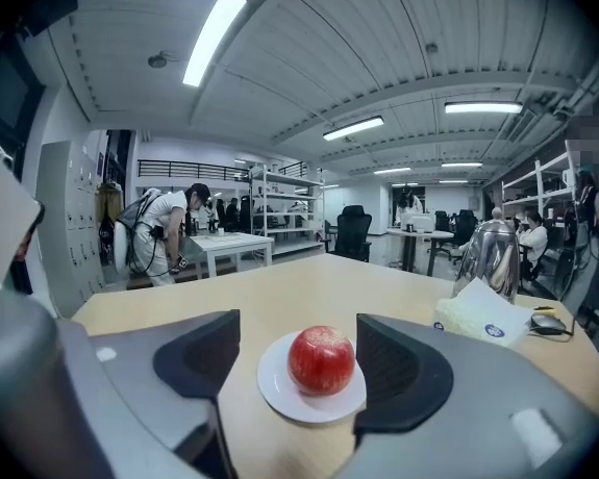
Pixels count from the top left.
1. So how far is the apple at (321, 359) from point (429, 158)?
Estimated: 5.99 metres.
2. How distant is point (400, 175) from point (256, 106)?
Around 4.77 metres.
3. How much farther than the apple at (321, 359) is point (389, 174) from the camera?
The gap is 4.51 metres.
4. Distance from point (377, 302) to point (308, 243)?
Around 3.97 metres, point to point.
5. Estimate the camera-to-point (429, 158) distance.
It's about 3.74 metres away.
